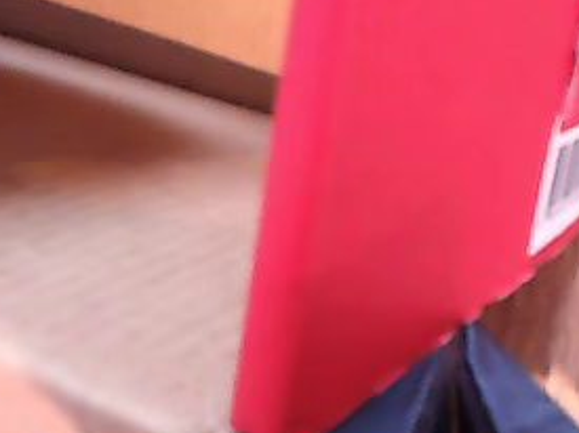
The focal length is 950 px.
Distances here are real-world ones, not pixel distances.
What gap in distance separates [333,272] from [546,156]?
5.4 centimetres

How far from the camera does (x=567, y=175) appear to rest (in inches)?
5.80

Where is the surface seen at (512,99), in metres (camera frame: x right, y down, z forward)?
(0.028, -0.015, 0.118)

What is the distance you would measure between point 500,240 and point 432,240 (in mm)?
22

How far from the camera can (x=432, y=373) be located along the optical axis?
0.371ft

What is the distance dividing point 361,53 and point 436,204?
27 millimetres

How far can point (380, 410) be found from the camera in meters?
0.10

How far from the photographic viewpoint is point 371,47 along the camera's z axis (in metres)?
0.09

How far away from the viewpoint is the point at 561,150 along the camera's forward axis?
140 mm

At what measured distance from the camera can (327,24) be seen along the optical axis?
8.4cm

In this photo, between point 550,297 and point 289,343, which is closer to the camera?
point 289,343

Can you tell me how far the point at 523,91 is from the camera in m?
0.12

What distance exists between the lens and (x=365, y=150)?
0.304 feet

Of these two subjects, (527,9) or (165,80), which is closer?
(527,9)

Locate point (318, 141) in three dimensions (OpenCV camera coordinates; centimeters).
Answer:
(0.3, -0.7, 8.7)

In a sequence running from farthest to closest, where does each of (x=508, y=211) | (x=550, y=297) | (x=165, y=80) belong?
(x=165, y=80) > (x=550, y=297) > (x=508, y=211)

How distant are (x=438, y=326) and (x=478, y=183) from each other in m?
0.02

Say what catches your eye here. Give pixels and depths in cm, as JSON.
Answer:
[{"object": "shoebox", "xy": [428, 5], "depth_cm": 9.4}]
